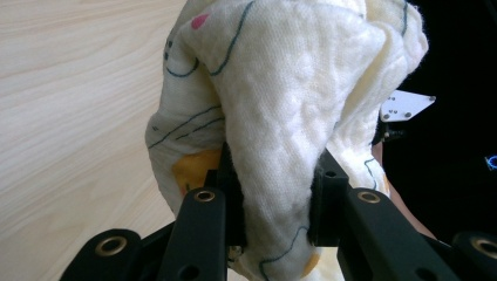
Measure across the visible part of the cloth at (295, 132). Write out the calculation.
True span ≈ 8.8 cm
Opposite edges: (160, 102), (369, 149)
Apparent span = √((369 − 160)² + (149 − 102)²) = 214 px
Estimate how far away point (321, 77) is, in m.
0.072
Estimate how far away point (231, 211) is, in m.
0.078
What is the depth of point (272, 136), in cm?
7.2
